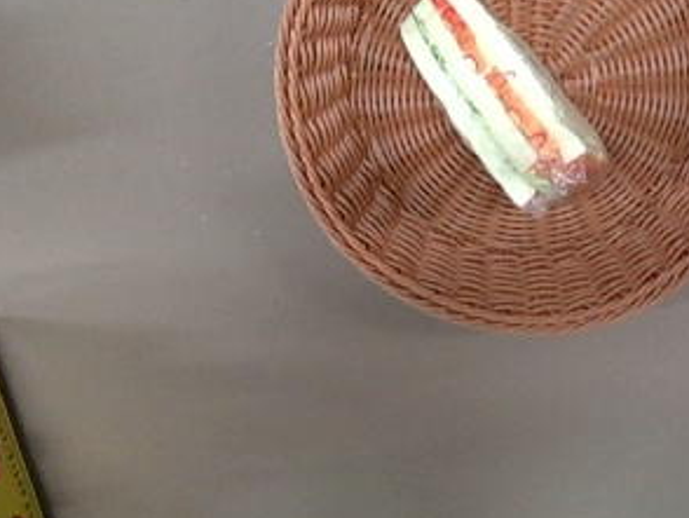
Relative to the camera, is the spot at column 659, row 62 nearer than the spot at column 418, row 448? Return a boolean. true
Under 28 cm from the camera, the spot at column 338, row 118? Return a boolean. false
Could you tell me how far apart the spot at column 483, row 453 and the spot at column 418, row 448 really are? about 4.7 cm
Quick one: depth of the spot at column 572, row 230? about 56.9 cm
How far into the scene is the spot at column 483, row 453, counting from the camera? about 64.7 cm
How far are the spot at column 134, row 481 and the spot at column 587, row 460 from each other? about 33.4 cm
